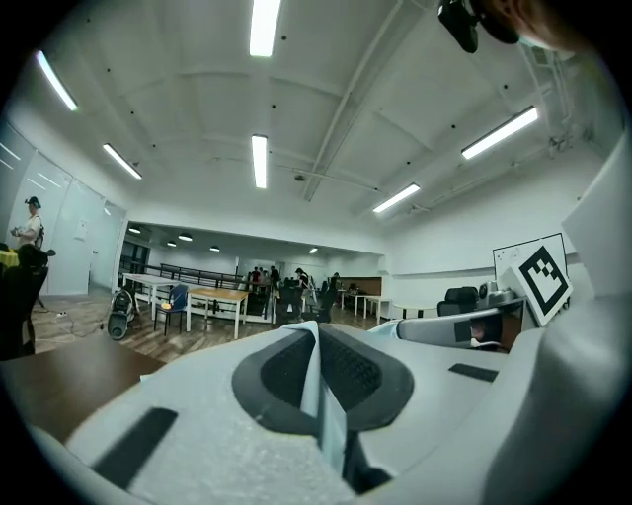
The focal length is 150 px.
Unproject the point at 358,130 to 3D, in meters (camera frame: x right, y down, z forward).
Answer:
(0.698, -1.909, 1.953)

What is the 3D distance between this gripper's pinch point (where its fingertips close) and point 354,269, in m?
5.985

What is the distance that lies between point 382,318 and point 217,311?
488.7 cm

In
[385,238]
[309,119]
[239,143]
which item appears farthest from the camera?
[385,238]

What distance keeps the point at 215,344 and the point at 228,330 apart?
645 mm

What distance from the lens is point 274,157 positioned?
110.65 inches

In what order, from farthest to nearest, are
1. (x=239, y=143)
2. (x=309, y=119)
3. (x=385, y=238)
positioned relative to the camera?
(x=385, y=238) → (x=239, y=143) → (x=309, y=119)

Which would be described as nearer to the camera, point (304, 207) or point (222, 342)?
point (222, 342)

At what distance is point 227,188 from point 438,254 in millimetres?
5564

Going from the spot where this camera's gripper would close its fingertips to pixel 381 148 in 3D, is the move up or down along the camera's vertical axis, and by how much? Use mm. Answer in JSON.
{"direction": "up", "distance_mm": 1864}

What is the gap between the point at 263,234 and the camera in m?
3.679

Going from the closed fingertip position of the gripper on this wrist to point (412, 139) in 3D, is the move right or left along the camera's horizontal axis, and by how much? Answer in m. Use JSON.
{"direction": "right", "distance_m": 1.609}

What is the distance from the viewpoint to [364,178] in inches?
119.94

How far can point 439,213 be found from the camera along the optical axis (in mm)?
2908

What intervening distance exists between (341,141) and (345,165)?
0.693 meters

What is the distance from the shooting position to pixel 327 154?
8.541ft

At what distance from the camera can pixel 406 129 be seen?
1.667 metres

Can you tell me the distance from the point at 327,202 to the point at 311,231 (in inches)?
40.70

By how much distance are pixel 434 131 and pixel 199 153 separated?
15.248ft

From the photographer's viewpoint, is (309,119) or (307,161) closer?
(309,119)

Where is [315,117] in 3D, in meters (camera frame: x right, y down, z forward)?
(0.006, -2.113, 1.915)

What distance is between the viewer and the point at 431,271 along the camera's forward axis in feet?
10.031

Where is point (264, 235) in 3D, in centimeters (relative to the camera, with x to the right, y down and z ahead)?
(-130.1, -38.0, 368.5)

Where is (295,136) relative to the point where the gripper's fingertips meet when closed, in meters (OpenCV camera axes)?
(-0.358, -2.117, 2.201)

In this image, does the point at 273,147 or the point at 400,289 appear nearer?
the point at 273,147

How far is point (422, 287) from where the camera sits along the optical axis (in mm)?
3317

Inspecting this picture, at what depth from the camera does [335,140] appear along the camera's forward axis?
227.5 cm
